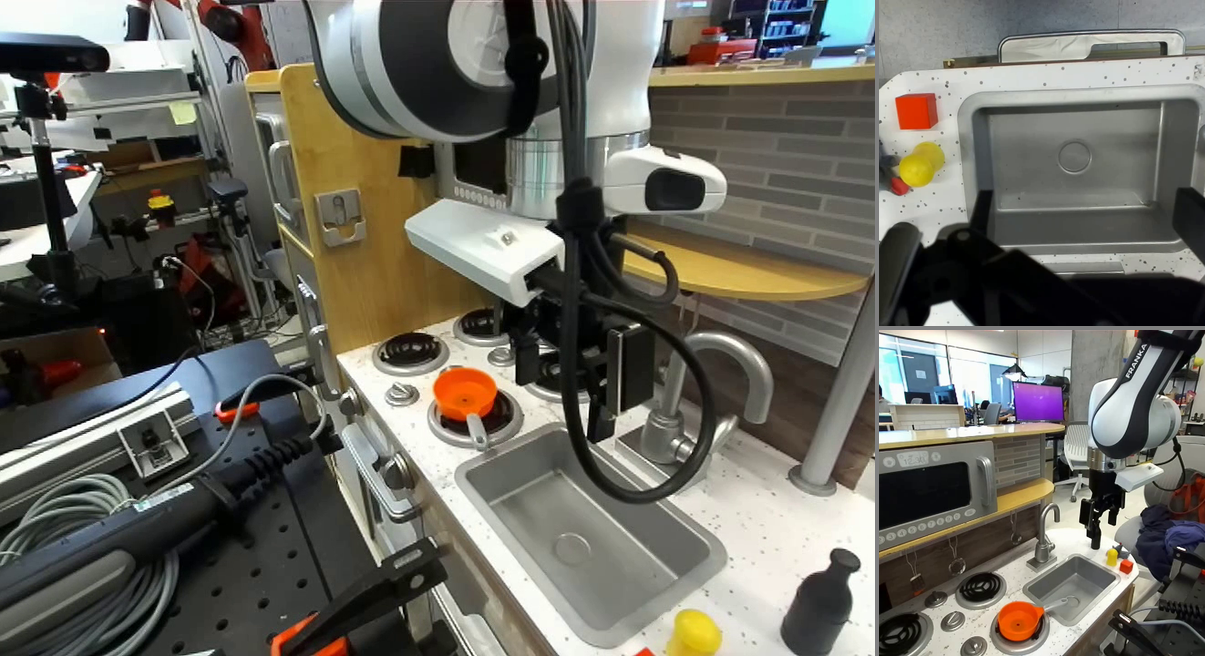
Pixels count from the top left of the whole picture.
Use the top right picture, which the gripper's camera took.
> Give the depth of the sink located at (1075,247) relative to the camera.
14.9 inches
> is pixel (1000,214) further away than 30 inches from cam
no
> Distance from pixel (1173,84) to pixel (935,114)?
9.1 inches
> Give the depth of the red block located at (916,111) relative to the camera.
11.9 inches
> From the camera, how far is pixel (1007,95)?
12.8 inches
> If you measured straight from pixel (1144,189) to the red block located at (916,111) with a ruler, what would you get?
11.4 inches
